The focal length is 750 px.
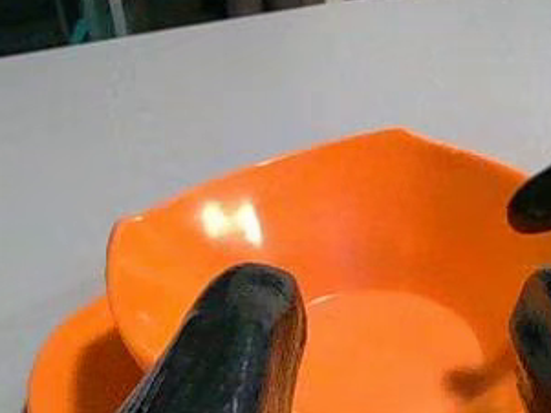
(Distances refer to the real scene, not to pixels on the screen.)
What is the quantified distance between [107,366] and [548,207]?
0.178m

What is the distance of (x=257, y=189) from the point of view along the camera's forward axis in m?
0.328

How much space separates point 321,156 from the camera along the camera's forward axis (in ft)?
1.098

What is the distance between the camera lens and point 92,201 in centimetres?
44.1

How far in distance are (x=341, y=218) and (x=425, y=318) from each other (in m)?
0.060

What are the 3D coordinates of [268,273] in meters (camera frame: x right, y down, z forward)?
(-0.001, 0.009, 0.096)

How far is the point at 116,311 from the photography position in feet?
0.827

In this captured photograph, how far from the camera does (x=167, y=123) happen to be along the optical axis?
54.1 centimetres

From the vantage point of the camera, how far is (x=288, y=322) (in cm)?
8.4

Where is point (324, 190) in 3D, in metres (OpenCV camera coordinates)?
(0.023, -0.007, 0.332)

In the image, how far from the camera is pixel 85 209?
43.5cm

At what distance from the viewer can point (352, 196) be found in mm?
331

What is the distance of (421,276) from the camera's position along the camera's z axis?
0.315 meters

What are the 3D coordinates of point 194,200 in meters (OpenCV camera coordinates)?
(-0.033, -0.002, 0.316)
